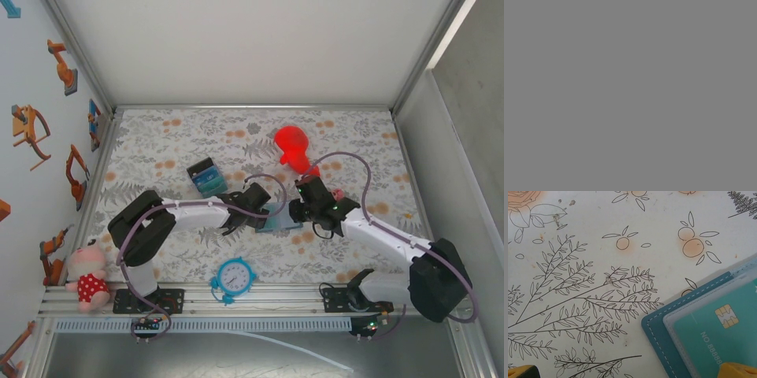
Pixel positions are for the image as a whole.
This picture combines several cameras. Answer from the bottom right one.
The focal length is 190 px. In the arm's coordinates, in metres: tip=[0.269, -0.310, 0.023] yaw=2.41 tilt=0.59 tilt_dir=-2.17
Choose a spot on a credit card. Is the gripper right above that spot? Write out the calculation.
Credit card: at (739, 328)
Spot straight below the gripper: (630, 367)
Offset right in the picture ≈ 0.059 m
Offset up in the picture ≈ 0.021 m
Picture right, in the arm's axes = (cos(yaw), sin(yaw)) = (cos(2.41), sin(2.41)) = (-0.744, 0.668)
Picture up, in the arm's axes = (-sin(yaw), cos(yaw)) = (-0.668, -0.744)
Move = offset right × picture right + offset up × picture up = 0.059 × (-0.744, 0.668) + 0.021 × (-0.668, -0.744) = (-0.058, 0.024) m
Goal = tip + move = (0.269, -0.310) + (-0.058, 0.024) = (0.211, -0.286) m
Length of the move = √((-0.058)² + 0.024²) = 0.063 m
Lined up (within 0.02 m)? 0.063 ≥ 0.02, so no
